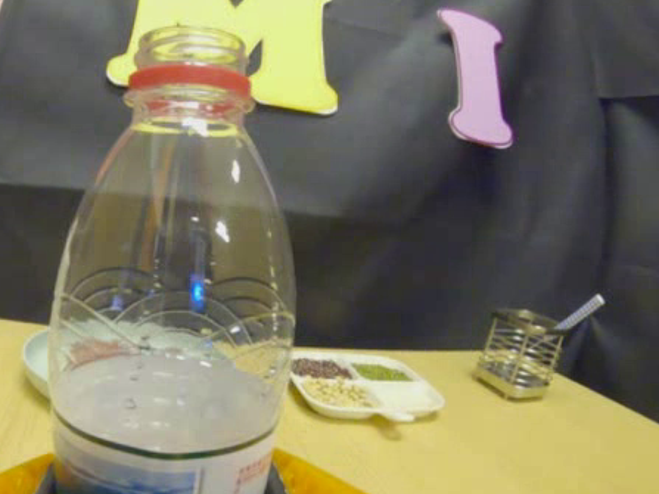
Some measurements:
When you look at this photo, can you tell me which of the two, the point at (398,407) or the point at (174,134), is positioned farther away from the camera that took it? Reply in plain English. The farther one is the point at (398,407).
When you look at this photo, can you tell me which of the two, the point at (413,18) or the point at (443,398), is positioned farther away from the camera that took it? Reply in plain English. The farther one is the point at (413,18).
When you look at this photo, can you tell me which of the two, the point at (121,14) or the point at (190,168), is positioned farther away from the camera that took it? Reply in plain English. The farther one is the point at (121,14).
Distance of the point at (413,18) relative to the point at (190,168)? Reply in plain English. I get 83.5 centimetres.
